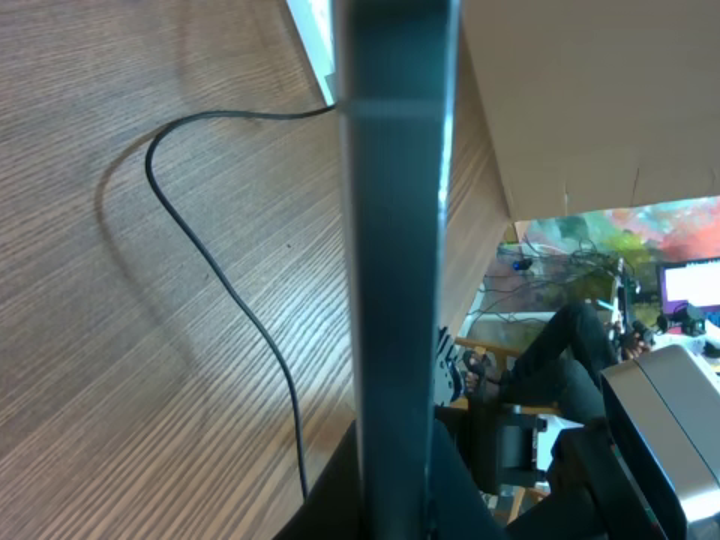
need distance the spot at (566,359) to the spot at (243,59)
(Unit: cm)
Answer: About 150.1 centimeters.
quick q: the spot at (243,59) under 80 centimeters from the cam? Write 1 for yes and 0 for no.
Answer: 1
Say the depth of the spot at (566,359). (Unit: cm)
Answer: It's about 158.8 centimeters away.
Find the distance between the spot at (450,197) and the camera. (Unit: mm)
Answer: It's roughly 711 millimeters from the lens.
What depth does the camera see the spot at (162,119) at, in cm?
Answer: 34.4 centimeters, roughly.
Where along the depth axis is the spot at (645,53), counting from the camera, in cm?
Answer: It's 66.6 centimeters away.
